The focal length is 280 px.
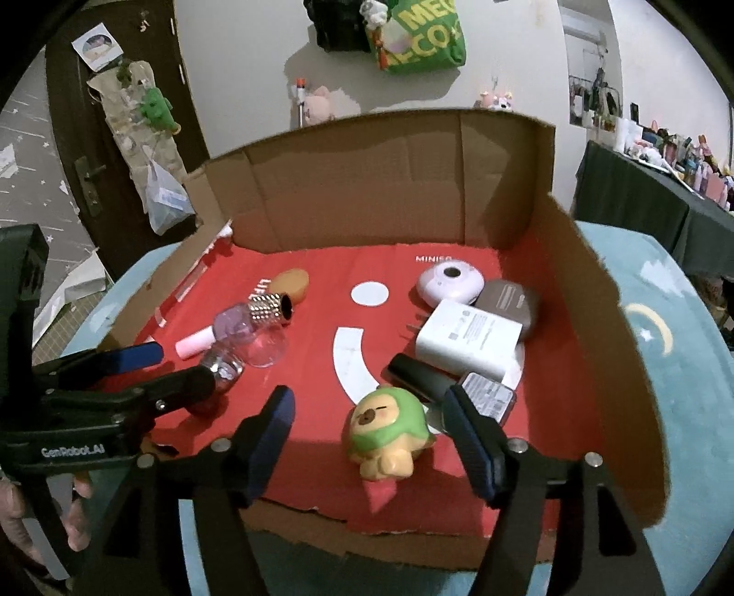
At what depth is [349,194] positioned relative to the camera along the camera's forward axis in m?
0.258

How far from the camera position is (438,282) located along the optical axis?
8.01 inches

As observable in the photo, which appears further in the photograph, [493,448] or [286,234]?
[286,234]

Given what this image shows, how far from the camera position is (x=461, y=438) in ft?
0.291

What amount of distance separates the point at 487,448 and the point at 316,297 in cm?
19.9

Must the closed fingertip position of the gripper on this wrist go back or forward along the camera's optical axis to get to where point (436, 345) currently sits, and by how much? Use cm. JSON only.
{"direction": "forward", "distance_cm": 3.1}

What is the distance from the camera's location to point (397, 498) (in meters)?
0.122

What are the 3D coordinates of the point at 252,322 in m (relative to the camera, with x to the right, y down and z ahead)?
(-0.092, 0.004, 0.211)

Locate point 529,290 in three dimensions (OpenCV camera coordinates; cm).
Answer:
(12.1, -2.1, 18.6)

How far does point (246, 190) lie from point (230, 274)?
101 mm

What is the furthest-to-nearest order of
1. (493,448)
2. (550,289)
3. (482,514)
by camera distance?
(550,289) → (482,514) → (493,448)

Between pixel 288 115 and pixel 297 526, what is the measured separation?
4.509ft

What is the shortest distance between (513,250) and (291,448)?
0.256 m

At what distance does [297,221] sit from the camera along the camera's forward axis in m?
0.289

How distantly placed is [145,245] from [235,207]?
100.1 cm

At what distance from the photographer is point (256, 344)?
209 millimetres

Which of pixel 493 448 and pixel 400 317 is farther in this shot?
pixel 400 317

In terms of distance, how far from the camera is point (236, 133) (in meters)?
1.061

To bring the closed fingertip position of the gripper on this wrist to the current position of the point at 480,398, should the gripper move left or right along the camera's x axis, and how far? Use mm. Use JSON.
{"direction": "right", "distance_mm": 58}

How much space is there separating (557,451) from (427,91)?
119.9 cm

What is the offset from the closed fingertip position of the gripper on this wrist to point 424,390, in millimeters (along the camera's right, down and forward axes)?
(31, 4, 24)

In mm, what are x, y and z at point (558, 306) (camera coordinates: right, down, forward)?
(135, -8, 165)

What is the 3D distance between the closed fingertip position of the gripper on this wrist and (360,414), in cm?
1.1

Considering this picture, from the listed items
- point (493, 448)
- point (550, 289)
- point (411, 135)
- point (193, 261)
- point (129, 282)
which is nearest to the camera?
point (493, 448)

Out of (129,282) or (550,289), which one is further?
(129,282)

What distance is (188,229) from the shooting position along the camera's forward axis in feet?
3.679

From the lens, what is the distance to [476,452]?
0.075m
